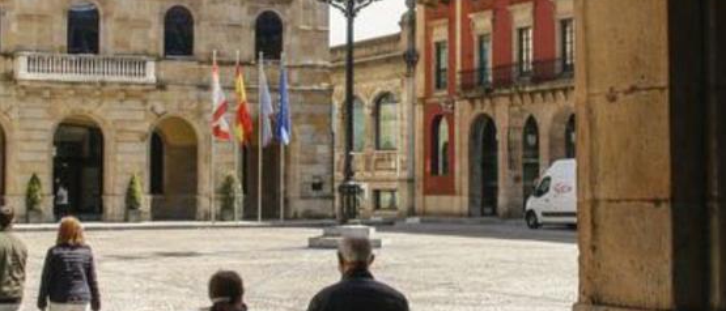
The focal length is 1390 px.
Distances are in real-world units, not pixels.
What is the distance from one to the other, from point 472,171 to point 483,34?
4726mm

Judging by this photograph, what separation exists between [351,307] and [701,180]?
5.02 ft

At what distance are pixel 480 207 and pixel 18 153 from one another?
592 inches

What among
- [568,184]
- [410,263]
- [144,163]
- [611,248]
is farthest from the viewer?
[144,163]

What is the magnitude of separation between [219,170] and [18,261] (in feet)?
119

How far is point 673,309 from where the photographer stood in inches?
215

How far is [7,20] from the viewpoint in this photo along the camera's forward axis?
4368 cm

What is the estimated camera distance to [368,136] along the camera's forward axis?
181 ft

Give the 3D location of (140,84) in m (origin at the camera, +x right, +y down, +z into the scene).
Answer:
(-7.05, -2.29, 45.04)

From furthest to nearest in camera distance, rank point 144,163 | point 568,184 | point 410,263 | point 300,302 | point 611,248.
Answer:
1. point 144,163
2. point 568,184
3. point 410,263
4. point 300,302
5. point 611,248

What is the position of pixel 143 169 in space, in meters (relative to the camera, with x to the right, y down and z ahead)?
(-6.96, 0.41, 45.16)

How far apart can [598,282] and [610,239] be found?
19cm

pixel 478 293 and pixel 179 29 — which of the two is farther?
pixel 179 29

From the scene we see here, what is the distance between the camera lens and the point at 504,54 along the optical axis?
46056 millimetres

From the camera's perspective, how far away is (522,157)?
45.4 meters

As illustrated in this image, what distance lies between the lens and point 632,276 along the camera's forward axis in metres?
5.67

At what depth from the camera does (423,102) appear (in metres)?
50.4

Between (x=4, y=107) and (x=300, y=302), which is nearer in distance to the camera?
(x=300, y=302)

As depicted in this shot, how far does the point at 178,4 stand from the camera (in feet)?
150

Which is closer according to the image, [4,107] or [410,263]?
[410,263]

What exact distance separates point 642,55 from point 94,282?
582cm

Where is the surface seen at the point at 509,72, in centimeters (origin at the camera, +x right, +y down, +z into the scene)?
(481, -272, 4546)

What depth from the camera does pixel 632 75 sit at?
18.6 feet
